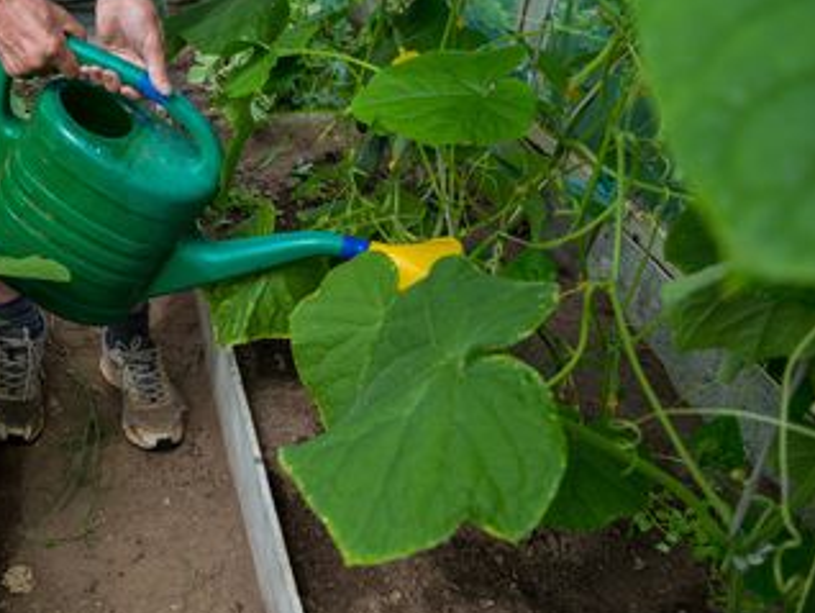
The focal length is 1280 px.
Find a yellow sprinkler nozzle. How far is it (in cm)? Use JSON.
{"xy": [419, 257], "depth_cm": 154.5}
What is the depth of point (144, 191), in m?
1.516
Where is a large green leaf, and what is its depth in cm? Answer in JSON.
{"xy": [439, 424], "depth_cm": 101.3}
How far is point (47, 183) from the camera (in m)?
1.559
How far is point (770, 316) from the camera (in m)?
1.169
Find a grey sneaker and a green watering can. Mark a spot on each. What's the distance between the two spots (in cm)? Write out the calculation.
Grey sneaker: at (14, 386), depth ≈ 196.4 cm
Green watering can: at (126, 198), depth ≈ 152.3 cm
Difference in the image plane ≈ 34.8 cm
Depth difference = 196.4 - 152.3 = 44.1 cm
Straight-line distance = sqrt(difference in the image plane^2 + depth difference^2) = sqrt(34.8^2 + 44.1^2) = 56.2 cm
